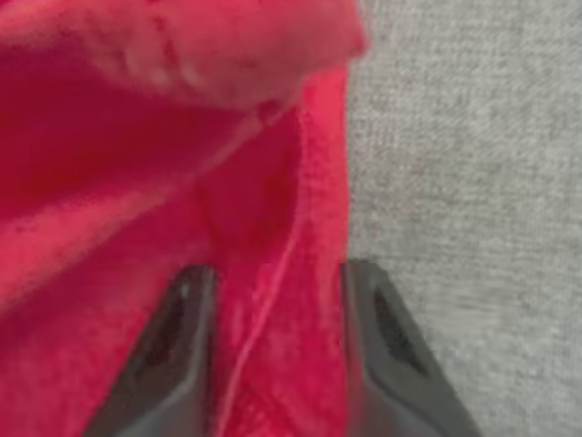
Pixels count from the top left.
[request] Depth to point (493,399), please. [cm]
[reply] 9.2 cm
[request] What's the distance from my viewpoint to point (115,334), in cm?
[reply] 9.8 cm
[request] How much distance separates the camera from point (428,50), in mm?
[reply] 114 mm
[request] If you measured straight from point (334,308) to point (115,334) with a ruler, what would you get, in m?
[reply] 0.033 m
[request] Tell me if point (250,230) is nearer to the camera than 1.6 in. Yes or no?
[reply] no
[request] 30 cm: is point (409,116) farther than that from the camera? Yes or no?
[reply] no
